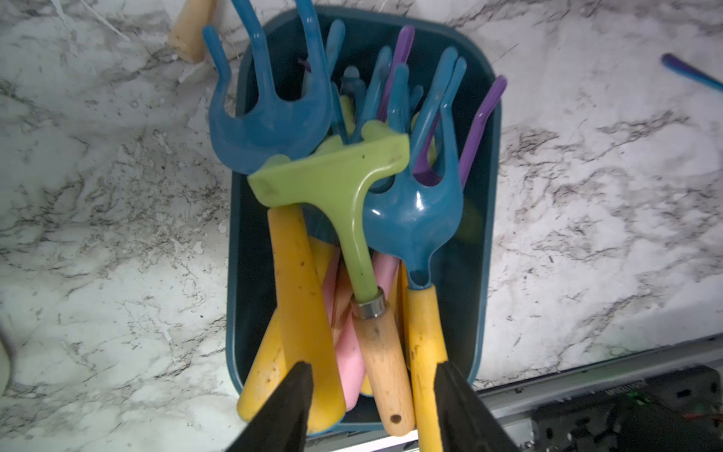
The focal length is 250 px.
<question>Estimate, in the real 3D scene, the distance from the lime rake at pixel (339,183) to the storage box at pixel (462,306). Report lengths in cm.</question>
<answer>approximately 12.3 centimetres</answer>
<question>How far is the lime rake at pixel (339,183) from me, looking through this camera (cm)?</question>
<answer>approximately 11.3 centimetres</answer>
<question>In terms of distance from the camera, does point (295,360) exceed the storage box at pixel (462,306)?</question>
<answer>no</answer>
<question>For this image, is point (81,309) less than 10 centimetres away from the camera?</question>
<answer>no</answer>
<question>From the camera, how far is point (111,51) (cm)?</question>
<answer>approximately 19.5 centimetres</answer>
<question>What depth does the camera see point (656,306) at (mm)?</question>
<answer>approximately 252 millimetres</answer>
